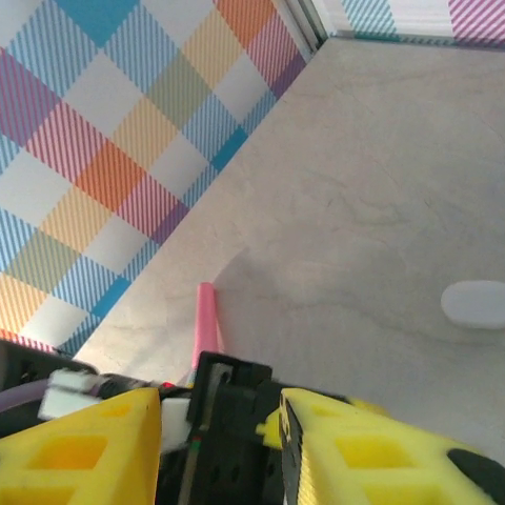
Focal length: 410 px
Robot, how far are your fingertips from the white oval case located at (481, 305)?
A. 35 centimetres B. 22 centimetres C. 91 centimetres D. 57 centimetres
A
